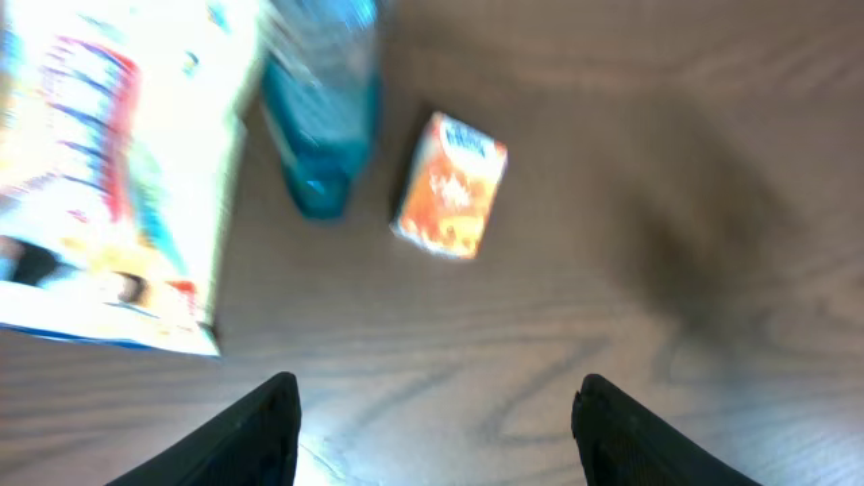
Q1. Work out how long the orange-and-white snack packet is. Use cm. Leave out the unit.
A1. 8.1

Q2. What gripper opening do I need for the orange-and-white snack packet (cm)? Leave out the unit.
A2. 5.3

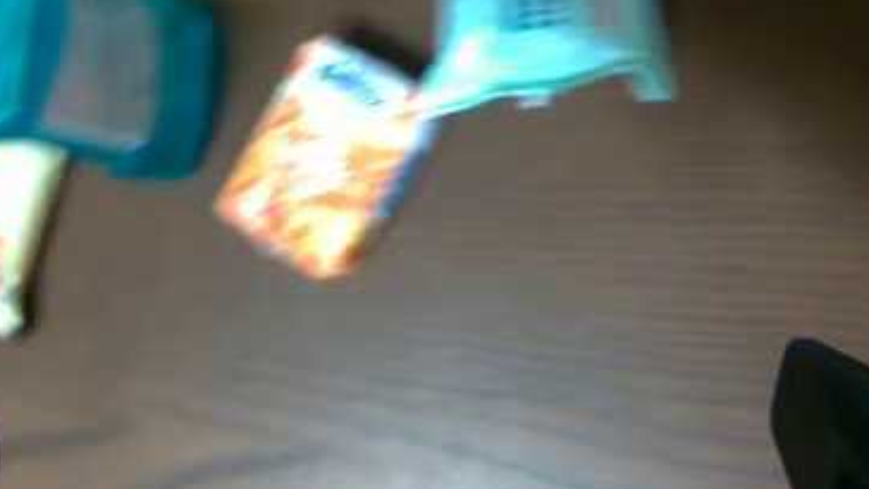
Q3. What gripper opening do I need for the small orange pack (cm)? Leave out the unit.
A3. 5.7

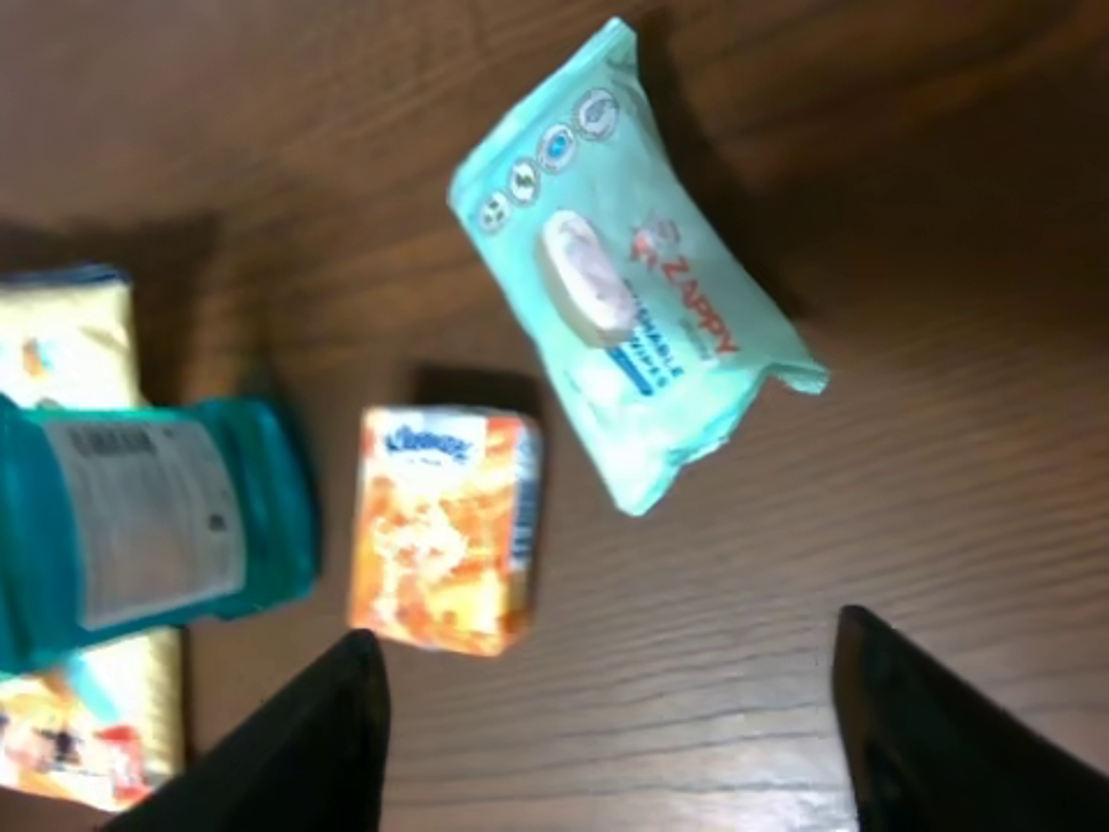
Q4. What gripper opening do I need for the orange Kleenex pack (cm)? Leave out the unit.
A4. 5.7

